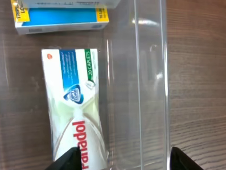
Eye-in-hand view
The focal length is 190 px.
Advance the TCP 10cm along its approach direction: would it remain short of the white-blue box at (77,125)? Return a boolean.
False

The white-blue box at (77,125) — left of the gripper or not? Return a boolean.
True

